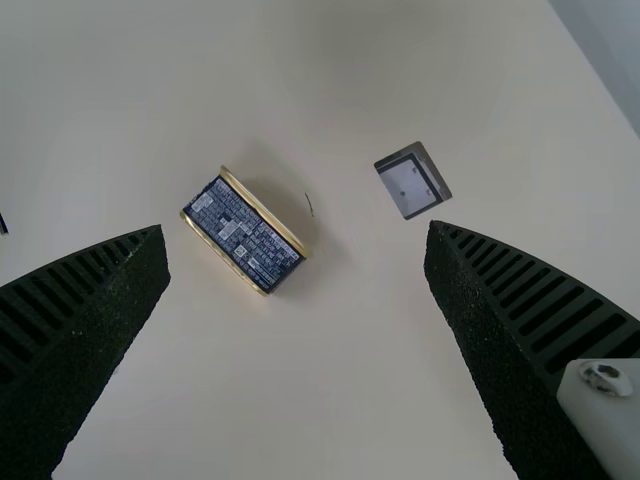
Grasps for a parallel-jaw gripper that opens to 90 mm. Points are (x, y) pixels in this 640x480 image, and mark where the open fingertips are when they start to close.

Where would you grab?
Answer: [[214, 268], [278, 206]]

